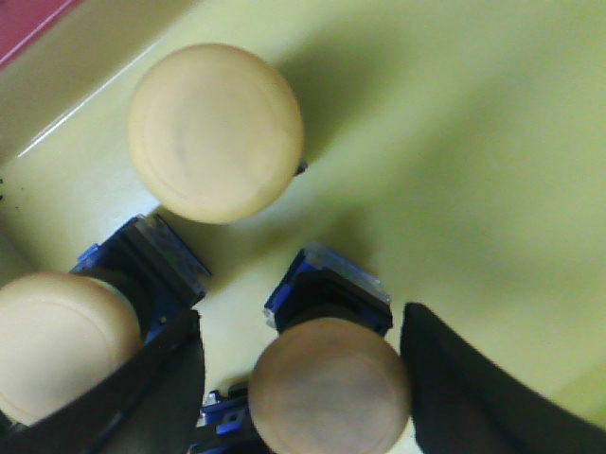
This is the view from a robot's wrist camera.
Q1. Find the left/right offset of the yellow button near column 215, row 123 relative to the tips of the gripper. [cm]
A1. left 2.1 cm

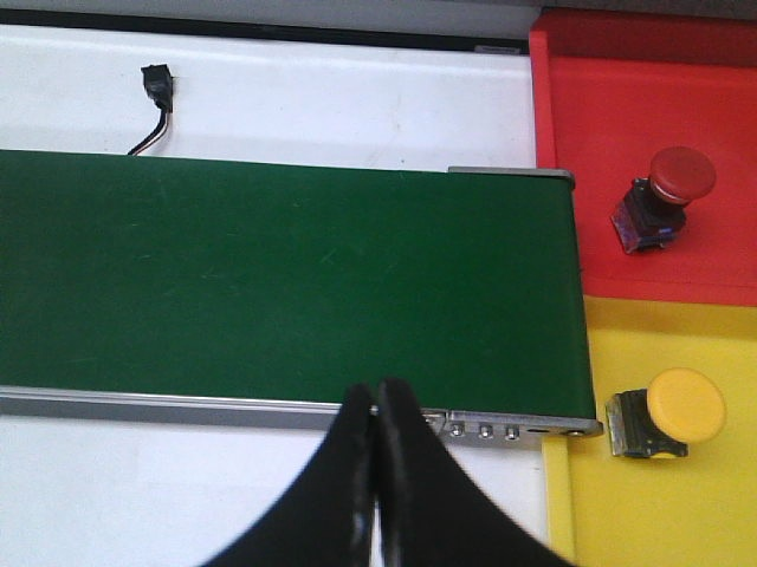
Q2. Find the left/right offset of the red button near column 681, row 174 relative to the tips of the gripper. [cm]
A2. right 18.1 cm

